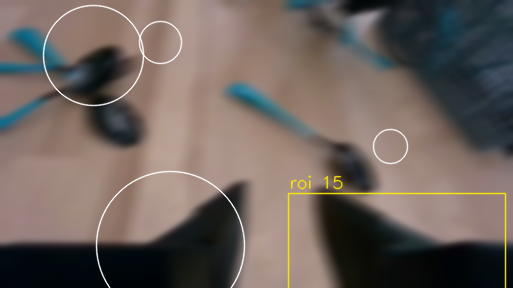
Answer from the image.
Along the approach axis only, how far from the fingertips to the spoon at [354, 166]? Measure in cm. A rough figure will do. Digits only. 16
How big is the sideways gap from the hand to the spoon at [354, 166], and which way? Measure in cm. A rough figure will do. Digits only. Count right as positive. 9
